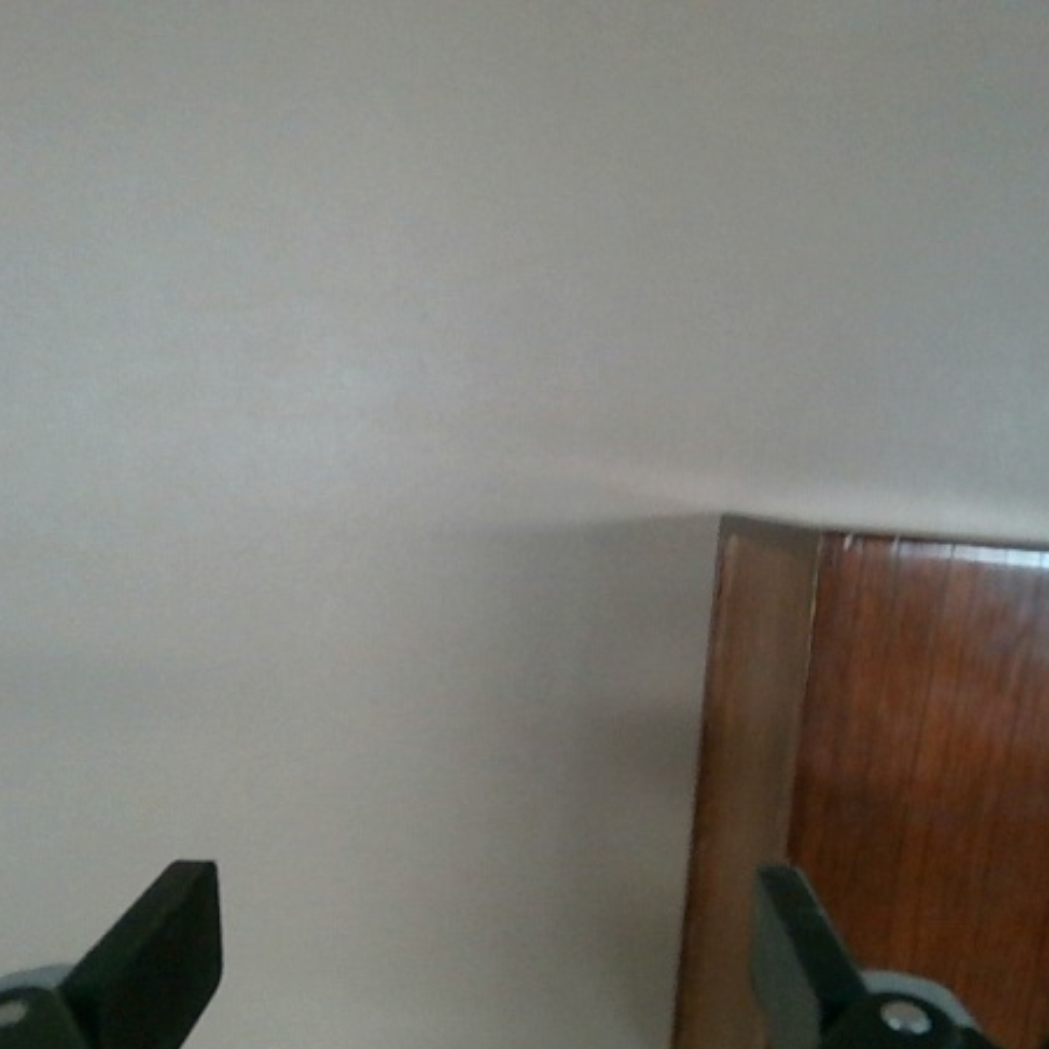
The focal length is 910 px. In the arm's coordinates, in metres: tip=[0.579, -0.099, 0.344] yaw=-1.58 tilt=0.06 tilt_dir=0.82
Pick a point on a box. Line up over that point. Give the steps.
Box: at (1003, 818)
Spot straight below the gripper: (553, 651)
Offset right in the picture: about 0.156 m
Offset up in the picture: about -0.030 m
Picture right, in the arm's axes = (cos(yaw), sin(yaw)) = (cos(-1.58), sin(-1.58)) = (-0.009, -1.000)
Picture up, in the arm's axes = (-sin(yaw), cos(yaw)) = (1.000, -0.009)
Move = offset right * picture right + offset up * picture up = 0.156 * (-0.009, -1.000) + (-0.030) * (1.000, -0.009) = (-0.031, -0.156) m
New position = tip + move = (0.579, -0.099) + (-0.031, -0.156) = (0.548, -0.255) m
Distance to move = sqrt((-0.031)^2 + (-0.156)^2) = 0.159 m
Lined up already (within 0.02 m)? 0.159 >= 0.02, so no
